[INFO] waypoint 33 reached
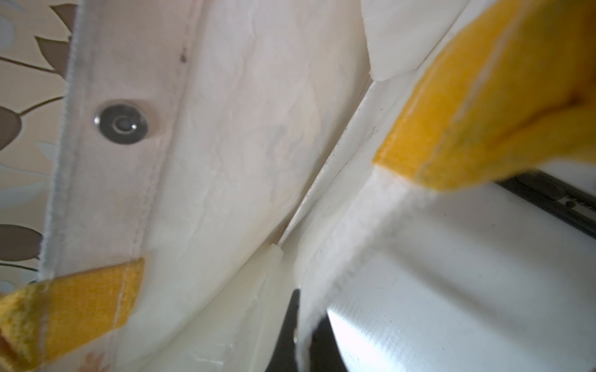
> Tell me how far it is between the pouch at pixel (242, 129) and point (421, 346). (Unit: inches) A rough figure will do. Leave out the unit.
10
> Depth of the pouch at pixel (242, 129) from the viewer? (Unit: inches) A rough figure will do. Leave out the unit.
3
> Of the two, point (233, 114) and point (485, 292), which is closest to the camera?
point (233, 114)
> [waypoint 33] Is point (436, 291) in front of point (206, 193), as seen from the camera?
No
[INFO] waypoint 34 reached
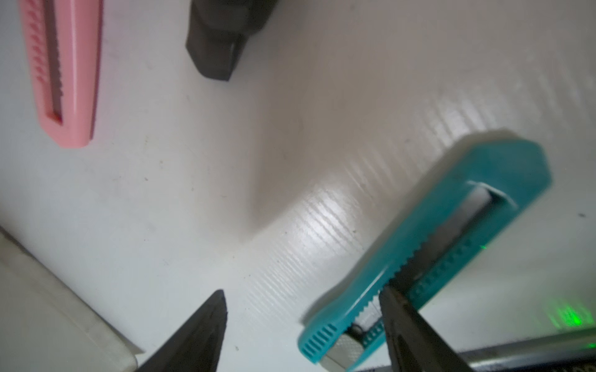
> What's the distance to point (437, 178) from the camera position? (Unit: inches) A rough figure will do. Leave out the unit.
3
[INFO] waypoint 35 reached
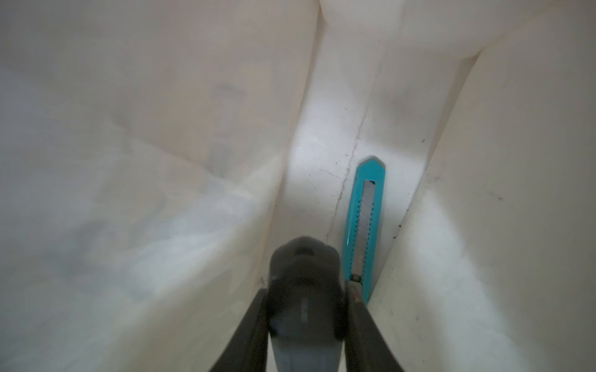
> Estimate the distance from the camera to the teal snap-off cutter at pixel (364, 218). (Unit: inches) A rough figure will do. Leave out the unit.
7
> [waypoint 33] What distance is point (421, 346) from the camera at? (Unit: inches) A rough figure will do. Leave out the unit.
8
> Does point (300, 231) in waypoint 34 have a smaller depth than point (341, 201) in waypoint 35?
Yes
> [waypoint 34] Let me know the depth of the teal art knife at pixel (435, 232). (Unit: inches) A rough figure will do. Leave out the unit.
3
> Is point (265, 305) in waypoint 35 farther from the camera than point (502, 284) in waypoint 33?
No
